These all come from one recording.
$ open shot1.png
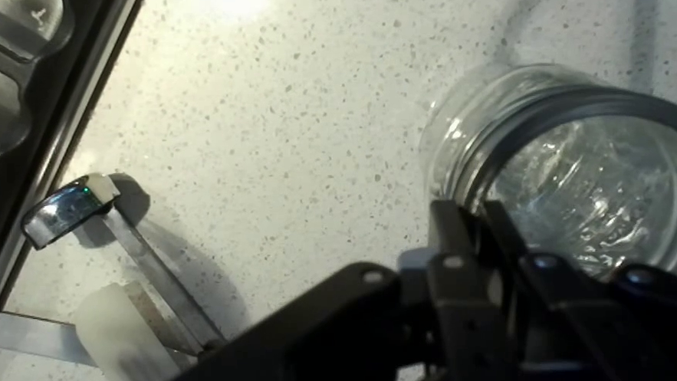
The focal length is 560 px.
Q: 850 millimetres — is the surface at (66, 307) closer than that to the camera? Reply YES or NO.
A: YES
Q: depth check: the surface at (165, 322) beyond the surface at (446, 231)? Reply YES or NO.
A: YES
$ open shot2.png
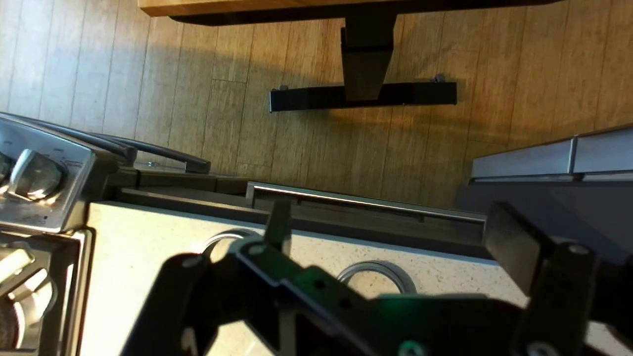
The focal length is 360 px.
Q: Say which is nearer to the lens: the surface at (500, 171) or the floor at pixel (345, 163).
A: Closer: the surface at (500, 171)
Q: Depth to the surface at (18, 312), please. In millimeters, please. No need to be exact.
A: Around 472 millimetres.
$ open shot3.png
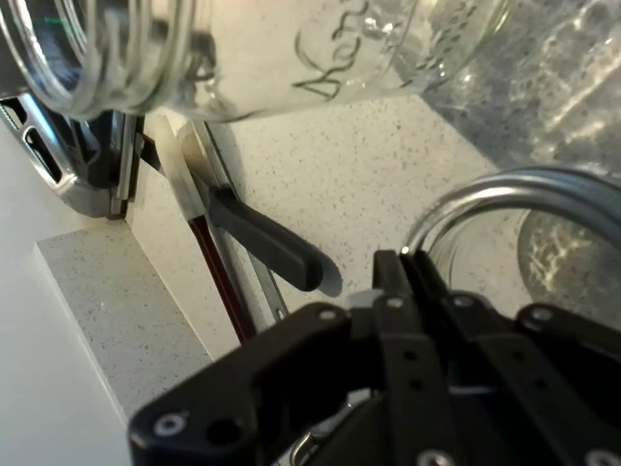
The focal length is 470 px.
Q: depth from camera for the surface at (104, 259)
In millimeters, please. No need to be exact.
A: That's 557 millimetres.
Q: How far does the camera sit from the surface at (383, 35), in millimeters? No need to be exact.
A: The surface at (383, 35) sits about 146 millimetres away.
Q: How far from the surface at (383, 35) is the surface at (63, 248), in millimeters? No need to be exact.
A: Best guess: 512 millimetres.
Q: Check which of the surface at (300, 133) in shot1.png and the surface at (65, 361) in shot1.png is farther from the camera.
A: The surface at (65, 361) in shot1.png is the farther one.
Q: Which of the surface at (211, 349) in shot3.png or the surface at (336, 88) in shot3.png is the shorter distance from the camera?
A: The surface at (336, 88) in shot3.png is in front.
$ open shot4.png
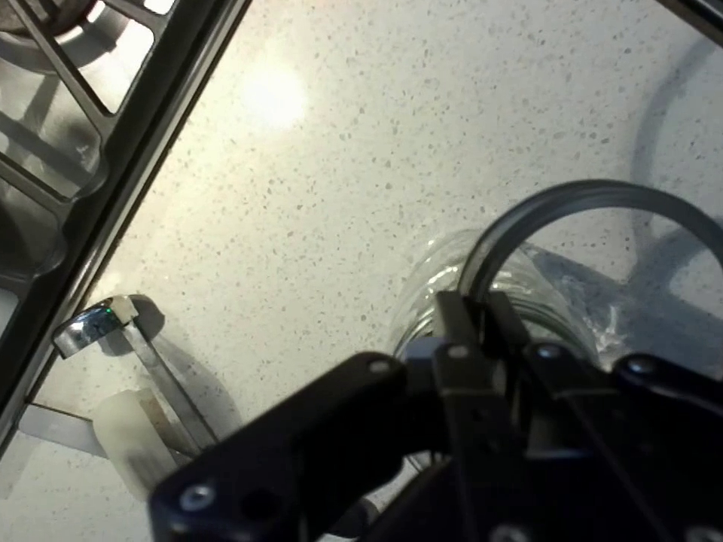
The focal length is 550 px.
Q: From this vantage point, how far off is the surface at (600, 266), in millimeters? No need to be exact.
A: It's 355 millimetres away.
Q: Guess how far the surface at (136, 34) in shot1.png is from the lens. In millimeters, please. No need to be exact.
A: The camera is 344 millimetres from the surface at (136, 34) in shot1.png.
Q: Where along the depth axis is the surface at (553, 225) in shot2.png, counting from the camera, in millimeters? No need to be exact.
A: The surface at (553, 225) in shot2.png sits about 622 millimetres away.
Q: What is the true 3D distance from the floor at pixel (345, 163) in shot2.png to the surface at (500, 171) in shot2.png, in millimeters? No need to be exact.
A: Approximately 513 millimetres.
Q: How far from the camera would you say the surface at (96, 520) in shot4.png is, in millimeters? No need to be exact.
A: 461 millimetres.
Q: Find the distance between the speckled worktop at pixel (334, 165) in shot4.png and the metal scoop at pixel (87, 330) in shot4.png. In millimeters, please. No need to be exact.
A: Roughly 194 millimetres in a straight line.
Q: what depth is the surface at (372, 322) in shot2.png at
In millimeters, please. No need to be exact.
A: Around 77 millimetres.
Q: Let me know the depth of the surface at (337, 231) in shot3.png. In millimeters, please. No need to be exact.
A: Approximately 315 millimetres.
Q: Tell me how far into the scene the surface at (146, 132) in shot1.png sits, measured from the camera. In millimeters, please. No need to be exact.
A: Close to 359 millimetres.
